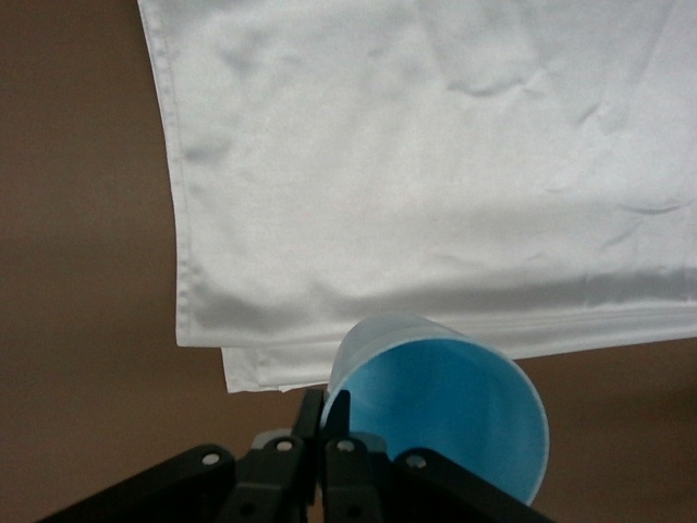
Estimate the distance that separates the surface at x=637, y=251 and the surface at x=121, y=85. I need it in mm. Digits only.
446
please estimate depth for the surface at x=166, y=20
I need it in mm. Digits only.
304
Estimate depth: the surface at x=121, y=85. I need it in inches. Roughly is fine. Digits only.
13
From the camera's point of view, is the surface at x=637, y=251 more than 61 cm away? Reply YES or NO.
NO
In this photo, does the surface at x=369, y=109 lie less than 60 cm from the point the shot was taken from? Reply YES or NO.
YES
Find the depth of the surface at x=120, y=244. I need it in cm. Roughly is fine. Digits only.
34
